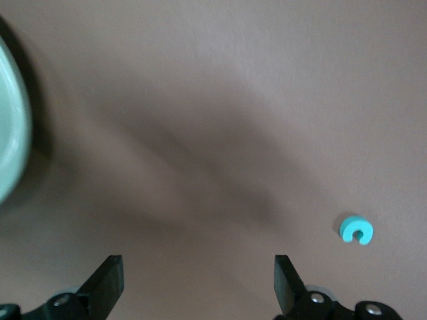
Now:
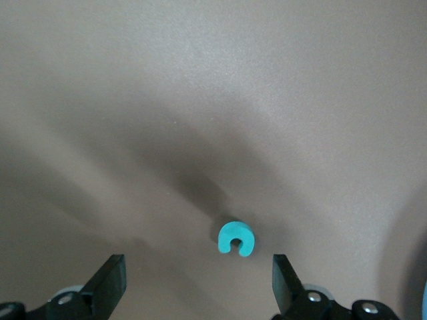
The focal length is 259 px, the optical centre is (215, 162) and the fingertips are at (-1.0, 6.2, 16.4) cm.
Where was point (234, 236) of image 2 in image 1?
[355, 228]
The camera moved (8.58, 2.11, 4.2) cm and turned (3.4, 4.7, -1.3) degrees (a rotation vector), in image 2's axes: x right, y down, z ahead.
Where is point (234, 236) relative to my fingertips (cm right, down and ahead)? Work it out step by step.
Same point in image 1: (355, 228)
Lens distortion: small
Corrected for the turn = (355, 228) rotated by (-3.4, -4.7, 1.3) degrees = (329, 245)
Parallax in x = 329 - 234 = 95 px
Pixels from centre = 329 - 215 = 114 px
Depth = (focal length * move right - pixels from centre * move ahead) / parallax = (259 * 8.58 - 114 * 4.2) / 95 = (2222.22 - 478.8) / 95 = 1743.42 / 95 = 18.4 cm
Right of the camera = (x - centre x) * depth / focal length = (234 - 215) * 18.4 / 259 = 1.3 cm
Down from the camera = (y - centre y) * depth / focal length = (236 - 162) * 18.4 / 259 = 5.3 cm
Offset = (right, down, depth) - fingertips = (1.3, 5.3, 18.4) - (-1.0, 6.2, 16.4) = (2.3, -0.9, 2.0) cm
Between the fingers? no
